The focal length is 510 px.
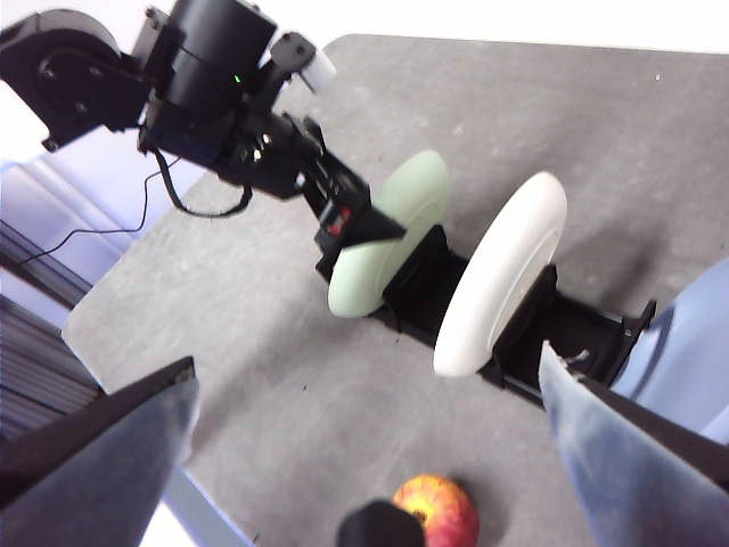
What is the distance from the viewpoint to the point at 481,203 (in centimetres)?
66.3

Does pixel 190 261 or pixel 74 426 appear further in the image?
pixel 190 261

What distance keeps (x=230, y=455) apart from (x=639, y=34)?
0.76 m

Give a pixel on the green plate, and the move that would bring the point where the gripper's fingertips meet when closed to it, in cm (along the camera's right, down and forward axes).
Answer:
(365, 271), offset (-0.8, -2.6, 34.1)

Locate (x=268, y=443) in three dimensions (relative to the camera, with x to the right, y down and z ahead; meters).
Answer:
(-0.117, 0.191, 0.571)

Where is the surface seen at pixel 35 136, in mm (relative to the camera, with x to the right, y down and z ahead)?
(-209, -84, 319)

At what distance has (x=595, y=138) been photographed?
2.142 ft

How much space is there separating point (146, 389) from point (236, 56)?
281mm

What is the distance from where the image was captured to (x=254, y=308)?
70.5 centimetres

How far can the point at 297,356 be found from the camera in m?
0.63

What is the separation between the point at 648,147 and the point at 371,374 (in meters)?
0.42

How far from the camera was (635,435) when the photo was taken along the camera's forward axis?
0.309ft

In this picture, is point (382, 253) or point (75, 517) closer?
point (75, 517)

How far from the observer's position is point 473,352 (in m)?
0.42

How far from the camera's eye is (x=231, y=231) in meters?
0.82

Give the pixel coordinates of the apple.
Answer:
(439, 509)

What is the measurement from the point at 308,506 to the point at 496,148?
507 millimetres

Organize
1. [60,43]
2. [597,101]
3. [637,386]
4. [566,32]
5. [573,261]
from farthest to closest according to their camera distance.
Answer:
[566,32], [597,101], [573,261], [637,386], [60,43]

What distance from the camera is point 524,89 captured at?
0.76m
